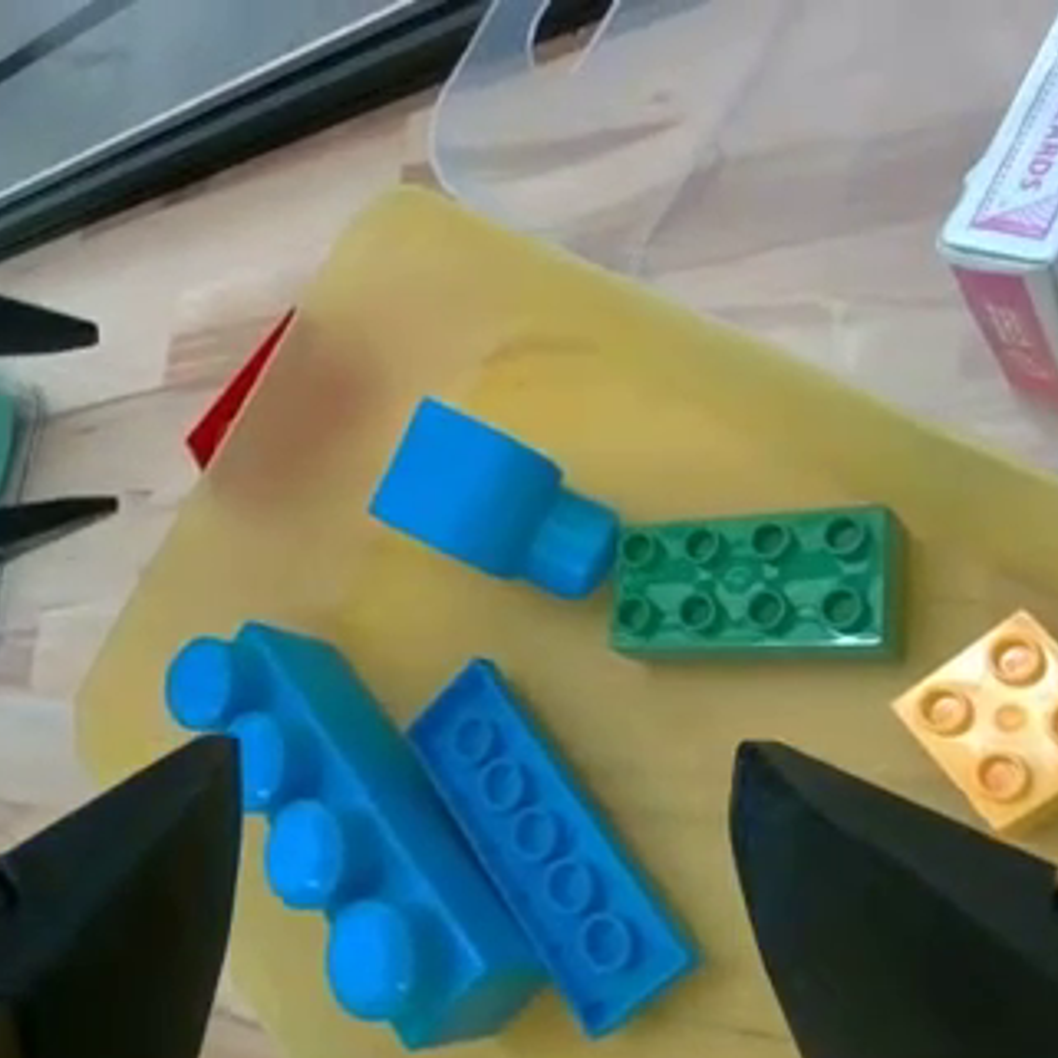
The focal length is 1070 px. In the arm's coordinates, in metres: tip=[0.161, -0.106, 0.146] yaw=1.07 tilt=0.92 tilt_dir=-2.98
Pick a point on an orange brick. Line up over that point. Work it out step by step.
Orange brick: at (1023, 716)
Spot straight below the gripper: (912, 871)
Gap right in the image: about 0.029 m
Gap up in the image: about 0.026 m
Image right, in the arm's axes = (cos(yaw), sin(yaw)) = (cos(1.07), sin(1.07)) = (0.480, 0.877)
Image up, in the arm's axes = (-sin(yaw), cos(yaw)) = (-0.877, 0.480)
Move = gap right * image right + gap up * image up = 0.029 * (0.480, 0.877) + 0.026 * (-0.877, 0.480) = (-0.009, 0.038) m
Target = tip + move = (0.161, -0.106) + (-0.009, 0.038) = (0.152, -0.068) m
Length of the move = sqrt((-0.009)^2 + 0.038^2) = 0.039 m
Already lined up (within 0.02 m)? 0.039 >= 0.02, so no
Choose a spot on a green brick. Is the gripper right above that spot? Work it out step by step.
Green brick: at (753, 578)
Spot straight below the gripper: (912, 871)
Gap right in the image: about -0.021 m
Gap up in the image: about 0.065 m
Image right, in the arm's axes = (cos(yaw), sin(yaw)) = (cos(1.07), sin(1.07)) = (0.480, 0.877)
Image up, in the arm's axes = (-sin(yaw), cos(yaw)) = (-0.877, 0.480)
Move = gap right * image right + gap up * image up = -0.021 * (0.480, 0.877) + 0.065 * (-0.877, 0.480) = (-0.067, 0.013) m
Target = tip + move = (0.161, -0.106) + (-0.067, 0.013) = (0.094, -0.093) m
Length of the move = sqrt((-0.067)^2 + 0.013^2) = 0.068 m
Lined up (within 0.02 m)? 0.068 >= 0.02, so no
